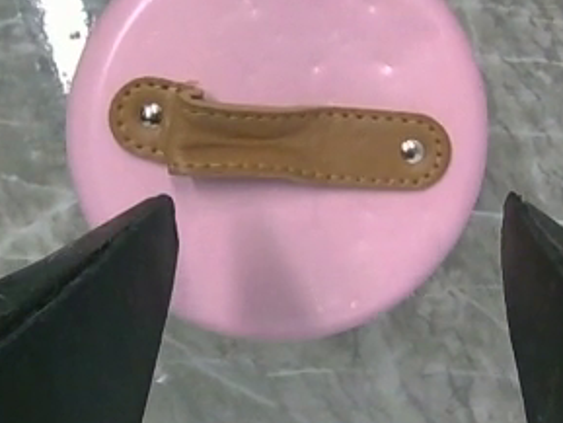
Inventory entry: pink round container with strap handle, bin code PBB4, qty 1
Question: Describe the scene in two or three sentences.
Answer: A glossy pink round object, which looks like a lid or container seen from above, sits on a grey marbled surface. A brown stitched strap is fixed across it with two shiny metal studs. Dark gripper fingers show at the left and right edges.

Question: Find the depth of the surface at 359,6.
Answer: about 185 mm

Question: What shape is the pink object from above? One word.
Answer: Round

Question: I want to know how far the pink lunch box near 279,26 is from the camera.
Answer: about 186 mm

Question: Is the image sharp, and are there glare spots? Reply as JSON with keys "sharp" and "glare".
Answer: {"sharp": false, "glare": true}

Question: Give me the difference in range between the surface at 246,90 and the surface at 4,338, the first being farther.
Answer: about 98 mm

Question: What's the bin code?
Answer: PBB4

